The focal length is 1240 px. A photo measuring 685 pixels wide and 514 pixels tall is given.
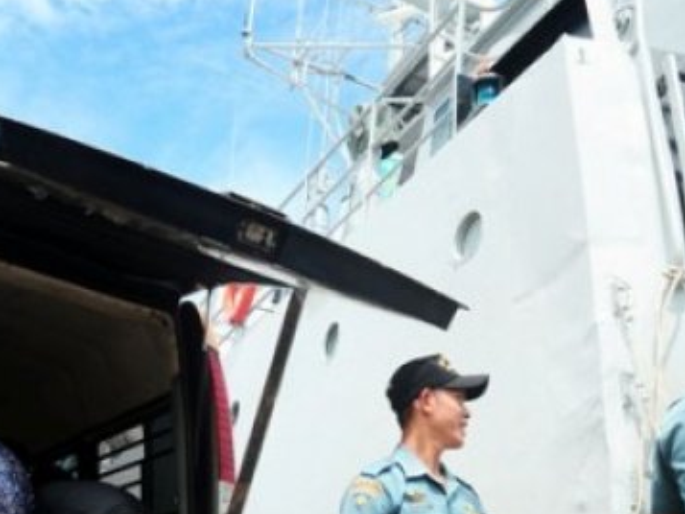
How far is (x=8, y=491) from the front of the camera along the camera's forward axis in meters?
3.31

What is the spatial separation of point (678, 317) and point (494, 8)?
442cm

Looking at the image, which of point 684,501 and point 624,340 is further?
point 624,340

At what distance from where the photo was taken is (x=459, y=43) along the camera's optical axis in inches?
258

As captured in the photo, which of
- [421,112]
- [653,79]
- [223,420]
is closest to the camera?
[223,420]

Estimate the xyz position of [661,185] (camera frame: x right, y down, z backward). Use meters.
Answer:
(1.17, -0.26, -4.51)

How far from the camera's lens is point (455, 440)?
3.28 metres

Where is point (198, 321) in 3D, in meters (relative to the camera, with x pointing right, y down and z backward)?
(-0.44, 0.20, -3.76)

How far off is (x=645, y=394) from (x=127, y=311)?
1694 mm

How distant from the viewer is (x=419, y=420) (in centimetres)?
328

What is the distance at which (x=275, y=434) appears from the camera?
6744 mm

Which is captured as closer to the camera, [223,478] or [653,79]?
[223,478]

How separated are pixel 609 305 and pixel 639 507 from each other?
0.73m

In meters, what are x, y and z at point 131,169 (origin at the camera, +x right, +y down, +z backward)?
(-0.52, -0.21, -3.08)

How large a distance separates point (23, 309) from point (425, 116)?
331cm

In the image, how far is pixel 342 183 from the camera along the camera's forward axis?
7702 millimetres

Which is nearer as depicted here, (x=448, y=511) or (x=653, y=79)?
(x=448, y=511)

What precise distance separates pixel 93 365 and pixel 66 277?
63 cm

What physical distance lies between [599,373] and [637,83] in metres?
1.36

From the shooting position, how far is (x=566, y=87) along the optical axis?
470 cm

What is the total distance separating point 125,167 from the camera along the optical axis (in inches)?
121

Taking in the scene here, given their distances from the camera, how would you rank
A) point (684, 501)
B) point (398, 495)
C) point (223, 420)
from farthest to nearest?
point (223, 420) > point (398, 495) > point (684, 501)

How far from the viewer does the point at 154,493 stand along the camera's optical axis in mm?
3868
